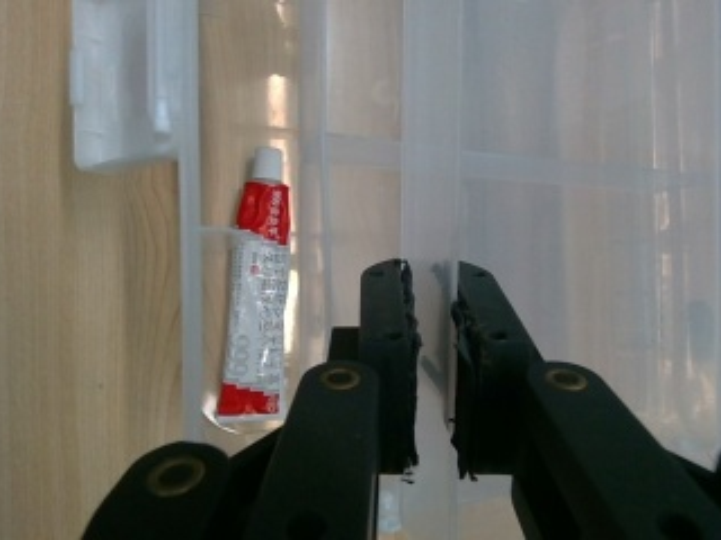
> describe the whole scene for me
A black two-jawed gripper reaches in from the bottom of the frame over a clear plastic container with dividers. A red and white tube with a whitish cap lies in the narrow section on the left. Everything sits on a light wood-grain surface, with another translucent plastic piece at the upper left.
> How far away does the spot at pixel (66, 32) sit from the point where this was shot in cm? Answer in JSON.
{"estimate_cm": 22.3}
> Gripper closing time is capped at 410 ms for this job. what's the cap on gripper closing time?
It's capped at 410 ms.
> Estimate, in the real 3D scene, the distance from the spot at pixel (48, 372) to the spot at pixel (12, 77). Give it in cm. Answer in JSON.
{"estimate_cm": 12.8}
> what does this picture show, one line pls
A wrist-camera view of a black gripper above a clear divided plastic container with a red and white tube in its left section.
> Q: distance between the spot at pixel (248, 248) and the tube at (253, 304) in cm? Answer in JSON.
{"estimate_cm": 2.7}
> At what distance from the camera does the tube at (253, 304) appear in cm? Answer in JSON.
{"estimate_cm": 23.3}
